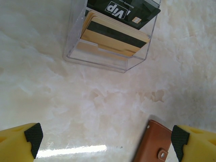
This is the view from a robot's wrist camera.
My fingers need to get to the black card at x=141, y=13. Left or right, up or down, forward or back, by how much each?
right 0.045 m, up 0.076 m and forward 0.124 m
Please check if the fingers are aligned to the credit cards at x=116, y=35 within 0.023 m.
no
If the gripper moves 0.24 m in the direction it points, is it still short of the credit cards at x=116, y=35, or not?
no
